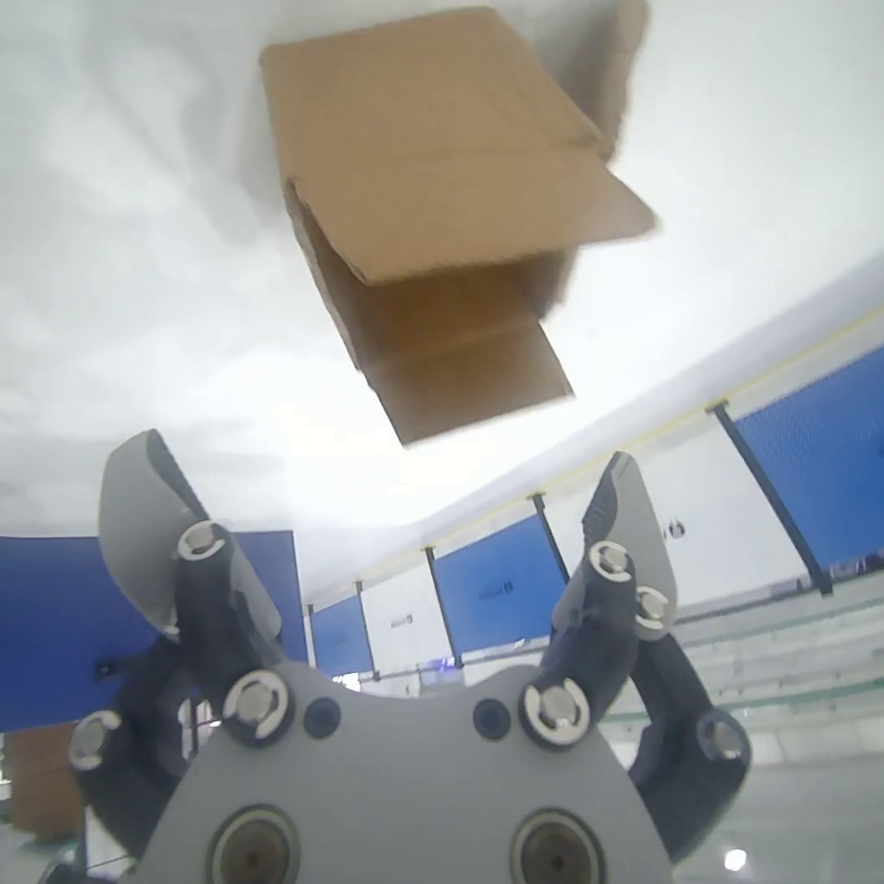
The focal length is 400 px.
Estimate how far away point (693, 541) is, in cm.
259.4
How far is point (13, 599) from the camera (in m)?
0.405
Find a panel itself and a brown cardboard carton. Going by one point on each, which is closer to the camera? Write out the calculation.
Panel itself: at (500, 588), depth ~ 364.2 cm
Brown cardboard carton: at (444, 176), depth ~ 9.4 cm
Comparison: 9.4 < 364.2
Closer to the camera: brown cardboard carton
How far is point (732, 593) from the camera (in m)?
2.390
